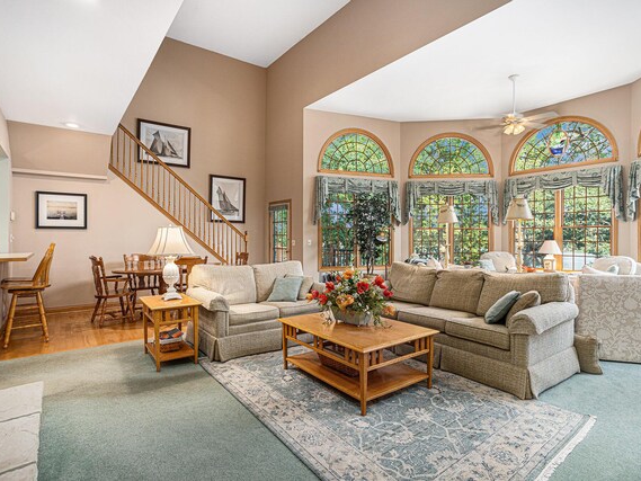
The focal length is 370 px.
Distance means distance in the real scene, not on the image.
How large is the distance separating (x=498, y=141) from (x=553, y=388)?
249 inches

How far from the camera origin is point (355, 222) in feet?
24.2

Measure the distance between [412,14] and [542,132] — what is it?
412 centimetres

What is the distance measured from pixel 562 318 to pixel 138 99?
7713 mm

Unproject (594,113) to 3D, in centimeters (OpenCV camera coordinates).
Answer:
(499, -232, 678)

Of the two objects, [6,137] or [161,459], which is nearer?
[161,459]

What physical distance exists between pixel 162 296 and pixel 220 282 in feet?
2.06

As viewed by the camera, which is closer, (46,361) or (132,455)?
(132,455)

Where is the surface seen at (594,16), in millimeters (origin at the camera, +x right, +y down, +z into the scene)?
(3188, -2610, 4334)

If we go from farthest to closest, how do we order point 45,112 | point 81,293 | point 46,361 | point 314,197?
point 314,197, point 81,293, point 45,112, point 46,361

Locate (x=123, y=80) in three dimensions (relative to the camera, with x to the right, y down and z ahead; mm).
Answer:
(-1926, -1564, 3619)

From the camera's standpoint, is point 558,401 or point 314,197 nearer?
point 558,401

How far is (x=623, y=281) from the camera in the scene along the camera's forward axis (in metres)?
3.70

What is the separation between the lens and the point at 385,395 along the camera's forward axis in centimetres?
284

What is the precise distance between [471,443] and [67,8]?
3.79 metres

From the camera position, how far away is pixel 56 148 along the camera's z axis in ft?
17.4

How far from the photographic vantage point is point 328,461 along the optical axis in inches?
79.9

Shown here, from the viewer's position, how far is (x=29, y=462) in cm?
202

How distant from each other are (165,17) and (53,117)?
3030 millimetres

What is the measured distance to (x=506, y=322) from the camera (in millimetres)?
3153

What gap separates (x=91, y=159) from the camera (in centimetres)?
559

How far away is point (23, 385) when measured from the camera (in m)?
3.04

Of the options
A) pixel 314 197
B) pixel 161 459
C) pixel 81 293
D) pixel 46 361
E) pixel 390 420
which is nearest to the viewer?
pixel 161 459
